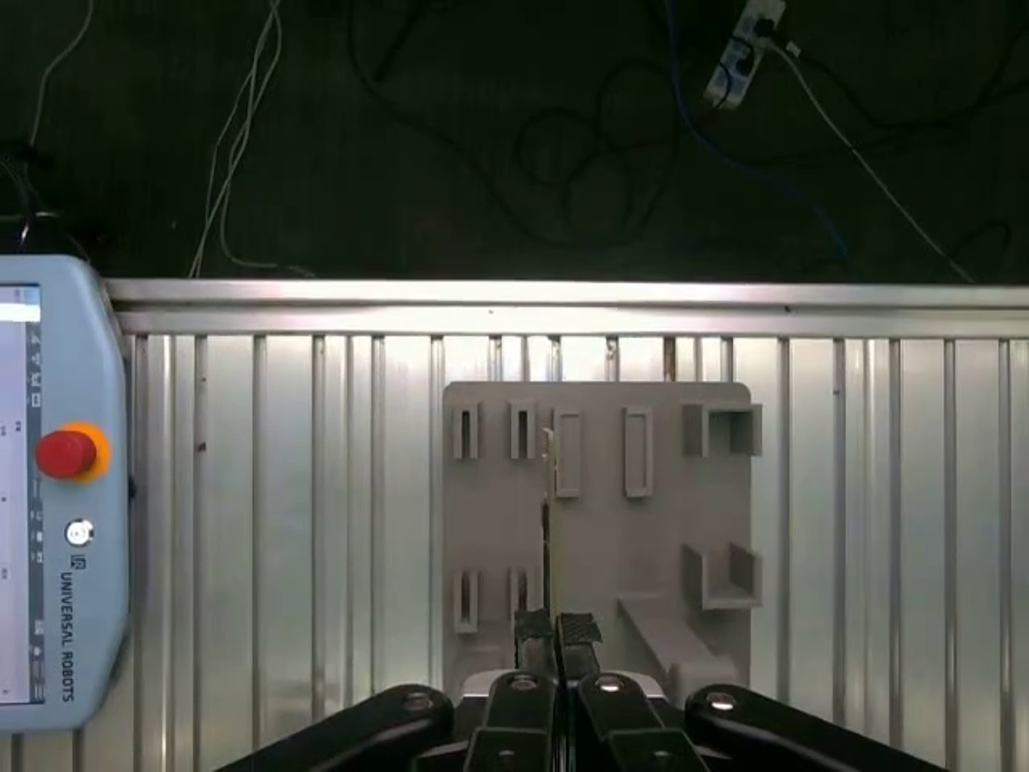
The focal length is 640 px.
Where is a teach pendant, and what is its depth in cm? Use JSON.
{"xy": [57, 483], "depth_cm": 39.0}
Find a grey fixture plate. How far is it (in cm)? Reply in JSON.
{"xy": [643, 546], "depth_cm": 42.6}
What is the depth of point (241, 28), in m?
1.259
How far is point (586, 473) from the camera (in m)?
0.426
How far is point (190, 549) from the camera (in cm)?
42.6
